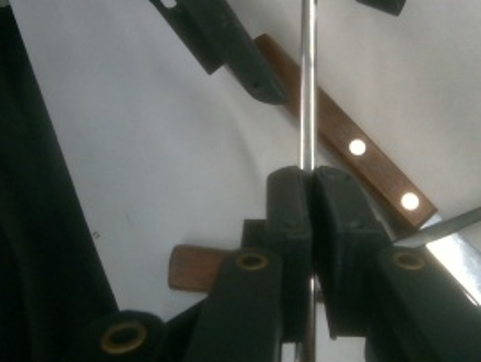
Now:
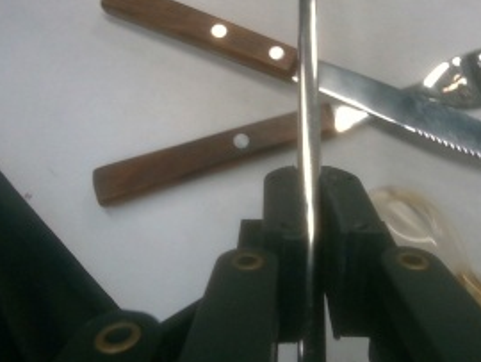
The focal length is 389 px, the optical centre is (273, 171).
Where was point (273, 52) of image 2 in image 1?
[407, 199]
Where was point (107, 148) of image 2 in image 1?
[194, 218]
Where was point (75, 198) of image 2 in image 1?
[144, 259]
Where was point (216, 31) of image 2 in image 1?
[355, 146]
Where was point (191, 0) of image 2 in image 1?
[334, 86]
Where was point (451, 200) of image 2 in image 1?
out of view
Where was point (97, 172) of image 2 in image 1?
[178, 250]
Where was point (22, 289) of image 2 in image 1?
[50, 291]
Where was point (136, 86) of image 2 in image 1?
[245, 160]
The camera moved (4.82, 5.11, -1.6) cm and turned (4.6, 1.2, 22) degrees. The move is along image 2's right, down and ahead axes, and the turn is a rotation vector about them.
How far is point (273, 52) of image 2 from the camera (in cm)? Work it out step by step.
In image 1: (407, 199)
Lens distortion: small
Without the rotation = (407, 199) rotated by (-4.6, -1.2, -22) degrees = (405, 179)
Parallax in x = 405 - 273 = 132 px
Pixels from centre = 405 - 273 = 132 px
Depth = (focal length · move right - pixels from centre · move ahead) / parallax = (389 · 4.82 - 132 · (-1.6)) / 132 = (1874.98 - (-211.2)) / 132 = 2086.18 / 132 = 15.8 cm
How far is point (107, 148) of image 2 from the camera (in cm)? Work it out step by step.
In image 1: (194, 218)
Lens distortion: small
Without the rotation = (194, 218) rotated by (-4.6, -1.2, -22) degrees = (214, 278)
Parallax in y = 278 - 148 = 130 px
Pixels from centre = 278 - 171 = 107 px
Depth = (focal length · move down - pixels from centre · move ahead) / parallax = (389 · 5.11 - 107 · (-1.6)) / 130 = (1987.79 - (-171.2)) / 130 = 2158.99 / 130 = 16.6 cm
